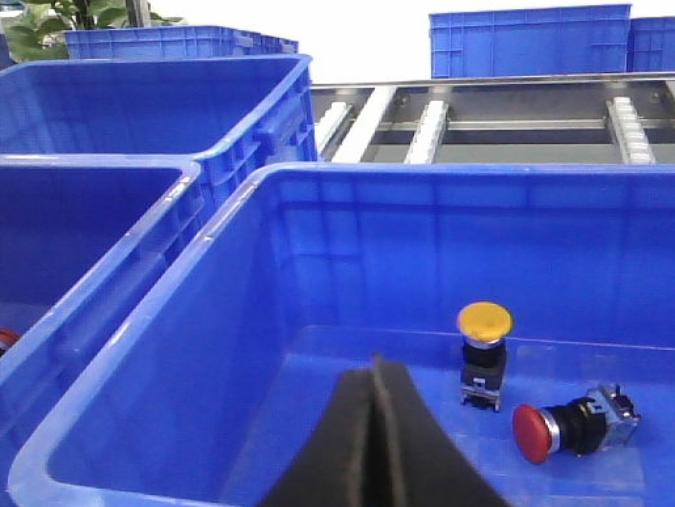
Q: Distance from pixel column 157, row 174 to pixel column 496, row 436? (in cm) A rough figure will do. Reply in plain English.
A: distance from pixel column 496, row 436 to pixel column 157, row 174 is roughly 34 centimetres
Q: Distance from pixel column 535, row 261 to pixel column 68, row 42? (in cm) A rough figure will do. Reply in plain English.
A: distance from pixel column 68, row 42 to pixel column 535, row 261 is roughly 149 centimetres
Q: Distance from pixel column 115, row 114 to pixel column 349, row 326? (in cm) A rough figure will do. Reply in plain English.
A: distance from pixel column 349, row 326 to pixel column 115, row 114 is roughly 53 centimetres
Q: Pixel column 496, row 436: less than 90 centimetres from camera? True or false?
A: True.
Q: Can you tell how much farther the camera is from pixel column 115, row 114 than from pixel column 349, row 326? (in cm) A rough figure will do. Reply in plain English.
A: Along the optical axis, pixel column 115, row 114 is offset behind pixel column 349, row 326 by 33 centimetres.
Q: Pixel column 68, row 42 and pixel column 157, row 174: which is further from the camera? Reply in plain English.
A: In terms of distance to the camera, between pixel column 68, row 42 and pixel column 157, row 174 the larger belongs to pixel column 68, row 42.
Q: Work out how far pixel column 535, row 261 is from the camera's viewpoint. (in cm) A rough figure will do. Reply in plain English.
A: Pixel column 535, row 261 sits 50 centimetres from the camera.
